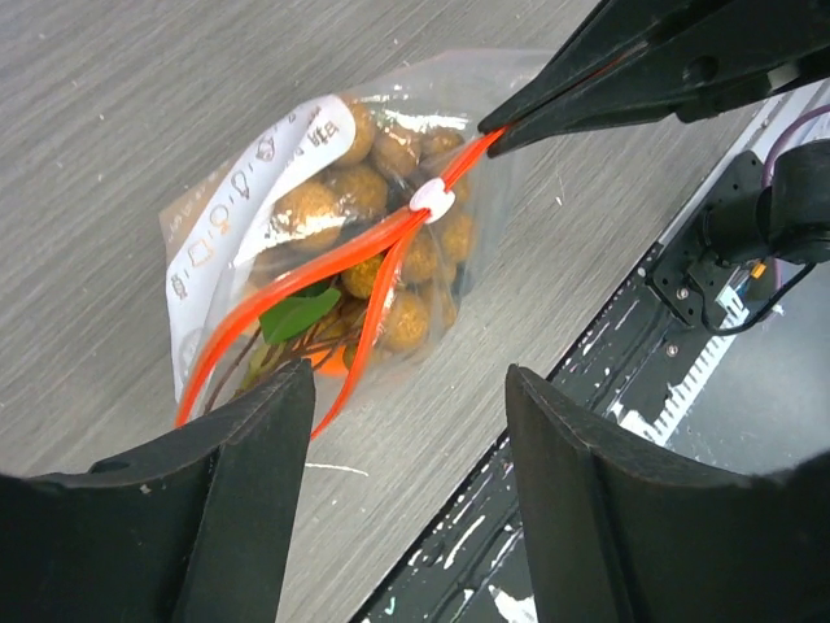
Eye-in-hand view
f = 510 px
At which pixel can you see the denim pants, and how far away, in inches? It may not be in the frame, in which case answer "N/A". N/A
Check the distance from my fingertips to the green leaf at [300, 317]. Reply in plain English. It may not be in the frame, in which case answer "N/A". The gap is 2.7 inches.
